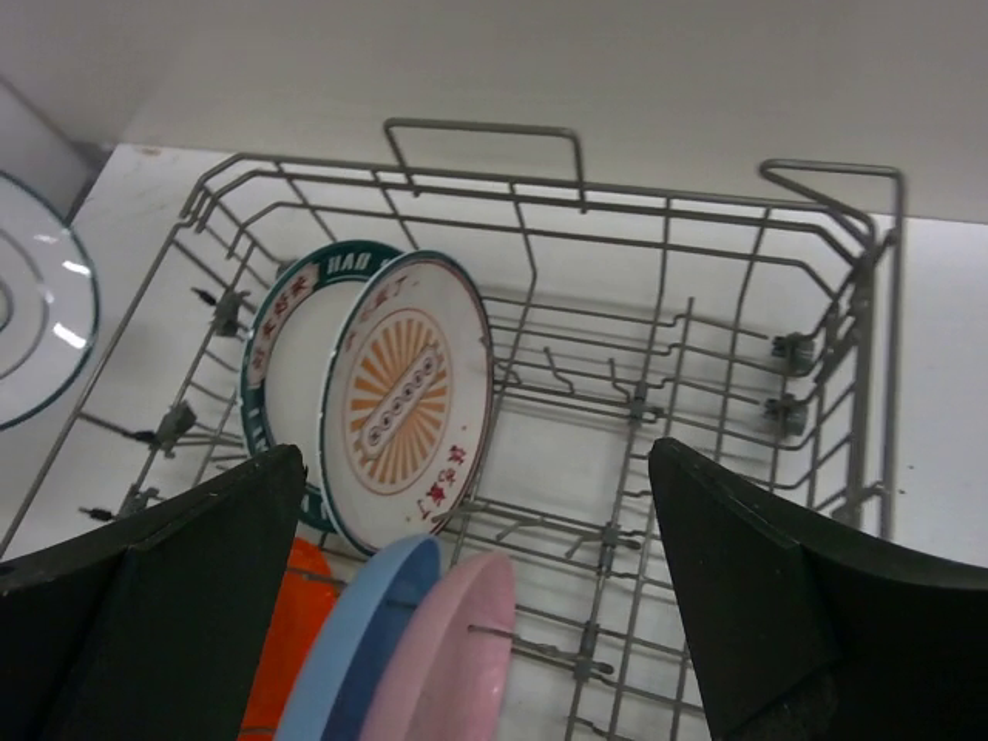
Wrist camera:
Input: Seen in this image, does the gripper lie right or left of the sunburst plate at (x=405, y=394)?
Output: Right.
Input: Which way do we move the teal-rimmed plate at (x=286, y=340) to line it up with the gripper, right or left in the photo?
Output: Right.
